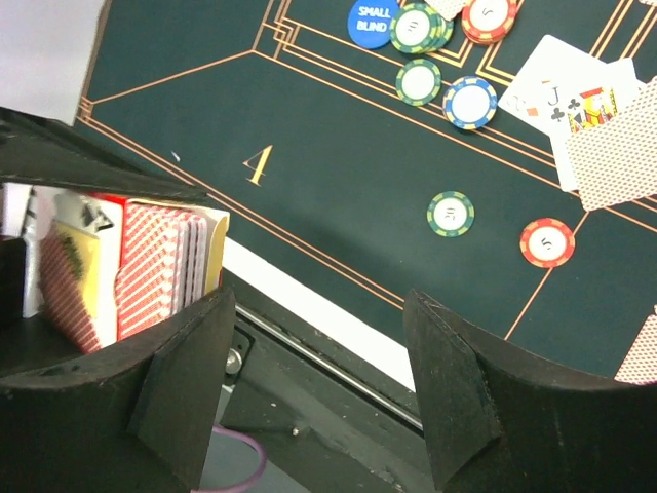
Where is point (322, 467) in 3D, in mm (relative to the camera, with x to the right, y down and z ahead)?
(-4, 242, 435)

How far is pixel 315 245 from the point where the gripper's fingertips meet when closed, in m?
0.26

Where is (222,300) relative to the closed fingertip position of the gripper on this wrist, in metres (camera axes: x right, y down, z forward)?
(-0.030, -0.001, -0.021)

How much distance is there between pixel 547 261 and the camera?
0.33 meters

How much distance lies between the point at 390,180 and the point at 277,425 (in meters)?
0.29

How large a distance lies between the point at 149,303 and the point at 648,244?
1.159 ft

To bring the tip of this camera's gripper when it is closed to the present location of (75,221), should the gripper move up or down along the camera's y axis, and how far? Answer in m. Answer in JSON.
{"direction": "up", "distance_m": 0.028}

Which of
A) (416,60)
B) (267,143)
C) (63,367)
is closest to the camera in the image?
(63,367)

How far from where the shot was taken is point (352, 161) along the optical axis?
15.23 inches

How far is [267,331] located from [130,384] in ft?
1.28

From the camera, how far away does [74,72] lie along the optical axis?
0.51m

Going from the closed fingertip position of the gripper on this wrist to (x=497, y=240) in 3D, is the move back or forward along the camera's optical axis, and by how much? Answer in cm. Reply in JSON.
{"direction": "forward", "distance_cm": 19.8}

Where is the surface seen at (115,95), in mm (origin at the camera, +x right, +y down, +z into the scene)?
(-256, -182, 487)

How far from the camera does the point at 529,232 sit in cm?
33.2

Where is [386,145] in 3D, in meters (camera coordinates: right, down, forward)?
(0.056, -0.092, 0.373)

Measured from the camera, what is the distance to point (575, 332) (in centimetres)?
33.3

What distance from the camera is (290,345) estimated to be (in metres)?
0.44

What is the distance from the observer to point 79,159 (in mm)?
145

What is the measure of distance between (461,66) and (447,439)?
1.075 feet

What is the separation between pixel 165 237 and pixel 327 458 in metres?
0.39

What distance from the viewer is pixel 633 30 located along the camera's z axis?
0.30 meters

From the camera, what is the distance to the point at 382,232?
38.4cm

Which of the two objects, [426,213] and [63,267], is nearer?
[63,267]

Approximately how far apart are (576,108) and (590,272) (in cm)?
13.1

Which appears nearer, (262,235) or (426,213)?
(426,213)

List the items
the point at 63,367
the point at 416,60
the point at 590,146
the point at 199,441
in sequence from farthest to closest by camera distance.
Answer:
the point at 416,60 > the point at 590,146 > the point at 199,441 > the point at 63,367

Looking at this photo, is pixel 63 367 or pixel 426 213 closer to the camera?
pixel 63 367
